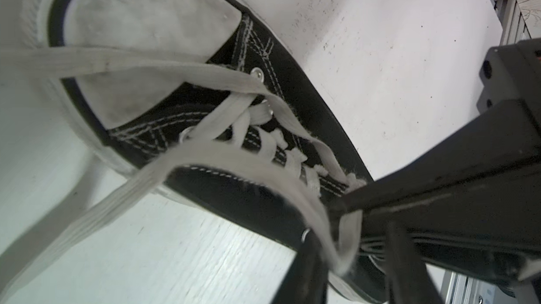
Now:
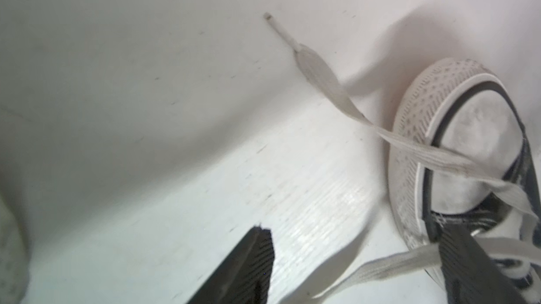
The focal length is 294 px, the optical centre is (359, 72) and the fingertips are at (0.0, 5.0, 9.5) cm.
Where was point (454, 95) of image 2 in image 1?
out of view
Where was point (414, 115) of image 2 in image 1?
[22, 21]
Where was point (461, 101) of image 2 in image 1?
out of view
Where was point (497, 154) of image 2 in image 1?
[183, 38]
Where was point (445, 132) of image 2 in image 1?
[63, 25]
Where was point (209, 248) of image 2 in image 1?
out of view
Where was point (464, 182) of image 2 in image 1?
[124, 79]
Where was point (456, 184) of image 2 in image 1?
[115, 86]
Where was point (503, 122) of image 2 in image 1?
[184, 2]
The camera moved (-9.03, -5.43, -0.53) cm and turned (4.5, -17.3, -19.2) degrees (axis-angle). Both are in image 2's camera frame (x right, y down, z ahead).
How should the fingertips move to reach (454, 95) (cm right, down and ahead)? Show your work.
Match in image 1: out of view, so can't triangulate
Depth ≈ 12.5 cm
Right of the camera = (x − centre x) × depth ÷ focal length = (454 − 359) × 12.5 ÷ 294 = 4.0 cm
Down from the camera = (y − centre y) × depth ÷ focal length = (95 − 72) × 12.5 ÷ 294 = 1.0 cm
Offset = (right, down, depth) − fingertips = (4.0, 1.0, 12.5) − (0.0, 5.0, 9.5) = (4.0, -4.0, 3.0) cm
Would the fingertips close on that exact spot? no
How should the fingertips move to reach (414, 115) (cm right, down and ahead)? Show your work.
Match in image 1: (22, 21)
Lens distortion: small
With the camera's turn undone = (22, 21) rotated by (-4.5, 17.3, 19.2) degrees = (203, -17)
Disparity in x = 203 − 414 = -211 px
Pixels from centre = 203 − 359 = -156 px
Depth = (focal length × move right − pixels from centre × move ahead) ÷ disparity = (294 × (-9.03) − (-156) × (-0.53)) ÷ (-211) = (-2654.82 − 82.68) ÷ (-211) = -2737.5 ÷ (-211) = 13.0 cm
Right of the camera = (x − centre x) × depth ÷ focal length = (414 − 359) × 13.0 ÷ 294 = 2.4 cm
Down from the camera = (y − centre y) × depth ÷ focal length = (115 − 72) × 13.0 ÷ 294 = 1.9 cm
Offset = (right, down, depth) − fingertips = (2.4, 1.9, 13.0) − (0.0, 5.0, 9.5) = (2.4, -3.1, 3.5) cm
Would the fingertips close on that exact spot? no
